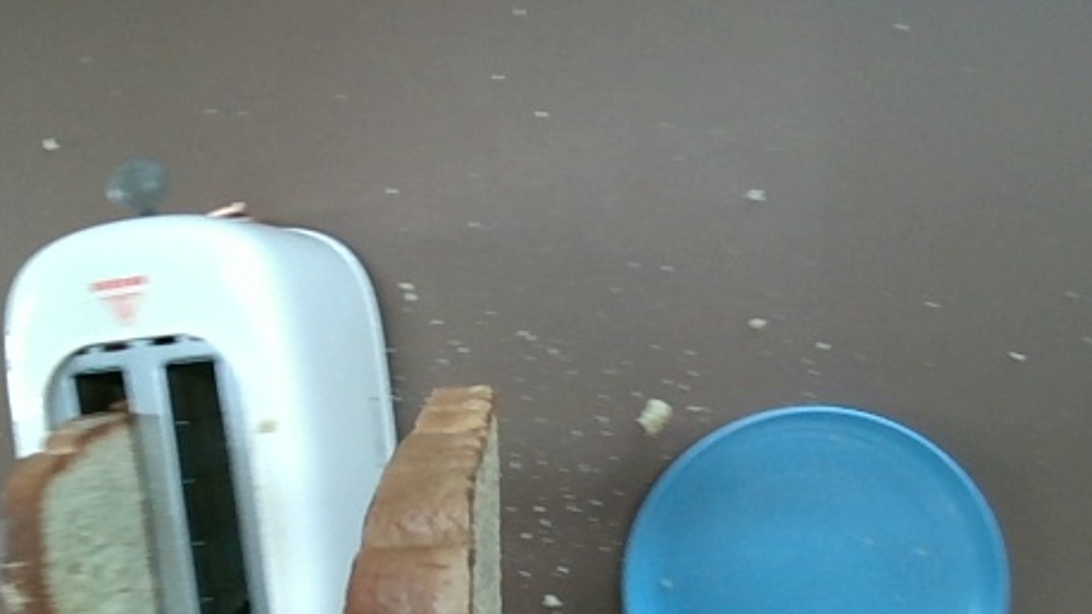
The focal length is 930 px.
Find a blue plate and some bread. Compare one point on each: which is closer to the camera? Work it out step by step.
Blue plate: at (819, 584), depth ≈ 50.8 cm
Bread: at (72, 572), depth ≈ 33.5 cm
Compare the depths: 33.5 < 50.8
Answer: bread
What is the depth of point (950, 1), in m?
0.477
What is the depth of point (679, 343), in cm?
51.1
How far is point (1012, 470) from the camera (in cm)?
49.5
